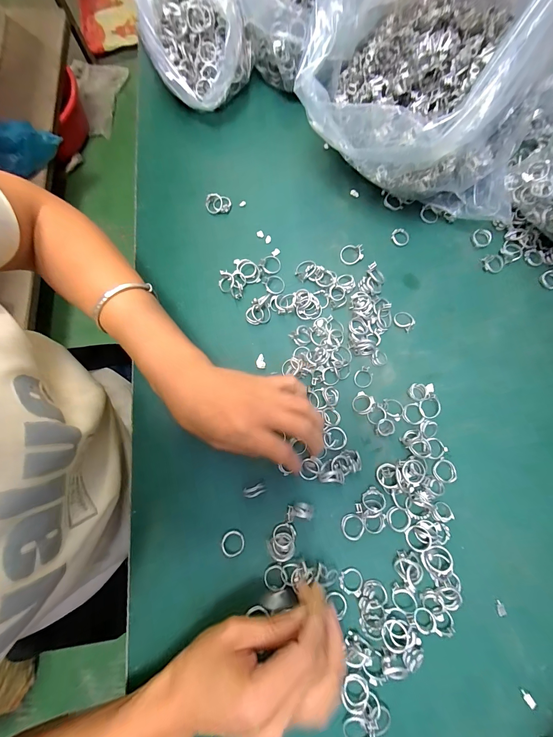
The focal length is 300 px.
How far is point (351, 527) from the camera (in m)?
0.277
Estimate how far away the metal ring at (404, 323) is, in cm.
32.8
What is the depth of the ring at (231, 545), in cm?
27.4
